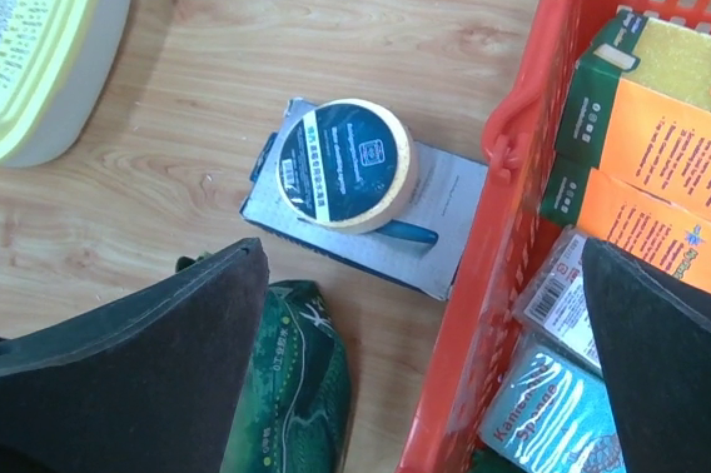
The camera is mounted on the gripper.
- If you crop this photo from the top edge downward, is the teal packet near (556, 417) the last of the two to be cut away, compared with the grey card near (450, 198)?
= yes
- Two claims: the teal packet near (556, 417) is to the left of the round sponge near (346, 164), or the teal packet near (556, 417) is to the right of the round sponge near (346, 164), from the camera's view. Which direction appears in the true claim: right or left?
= right
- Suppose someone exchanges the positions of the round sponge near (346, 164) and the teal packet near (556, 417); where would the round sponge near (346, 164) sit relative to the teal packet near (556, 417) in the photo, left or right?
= right
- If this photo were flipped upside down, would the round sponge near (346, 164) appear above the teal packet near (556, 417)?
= no
